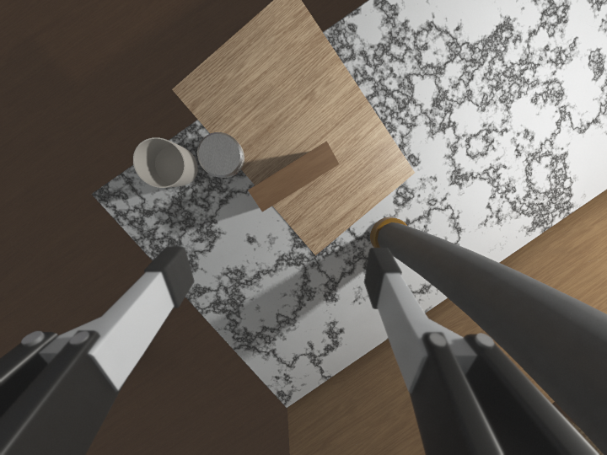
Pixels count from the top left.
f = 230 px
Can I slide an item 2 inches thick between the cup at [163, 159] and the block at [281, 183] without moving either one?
yes

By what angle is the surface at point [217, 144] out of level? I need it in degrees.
approx. 0°

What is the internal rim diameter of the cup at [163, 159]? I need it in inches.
approx. 3 inches

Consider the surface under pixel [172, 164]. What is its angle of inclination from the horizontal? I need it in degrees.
approx. 0°

